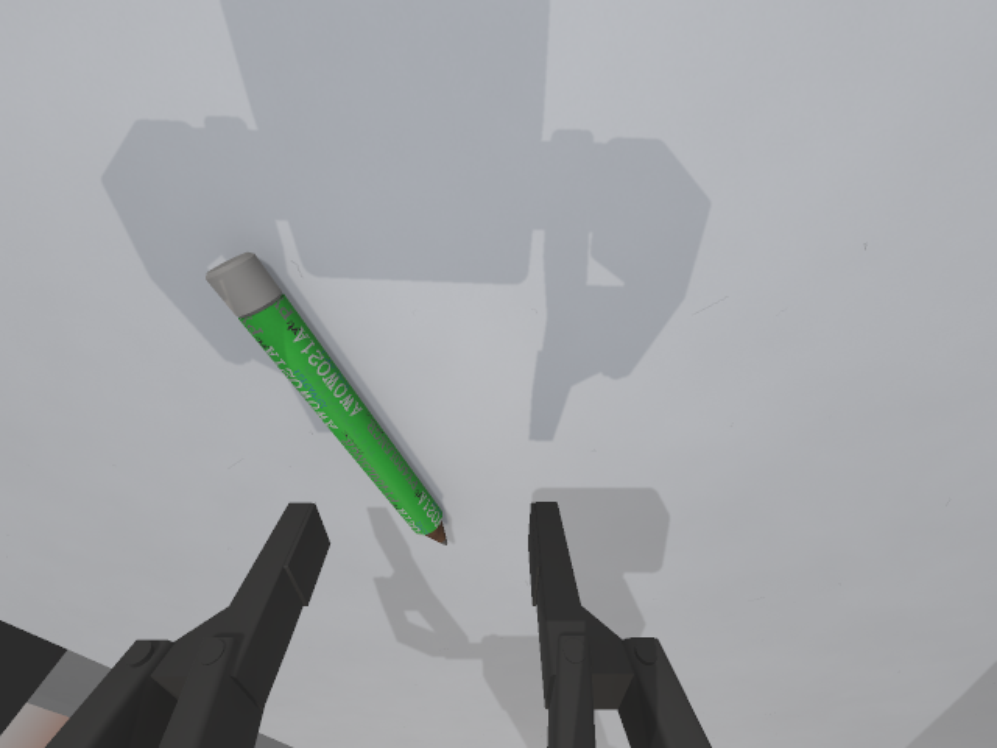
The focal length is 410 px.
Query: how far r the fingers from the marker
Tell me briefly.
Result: About 0.051 metres from the marker.
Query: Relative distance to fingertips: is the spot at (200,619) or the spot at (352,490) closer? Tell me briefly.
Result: the spot at (352,490)
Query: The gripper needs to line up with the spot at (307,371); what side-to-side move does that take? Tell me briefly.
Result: It's 0.030 metres to the left.
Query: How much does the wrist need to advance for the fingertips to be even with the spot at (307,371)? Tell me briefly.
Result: The spot at (307,371) is 0.016 metres ahead.
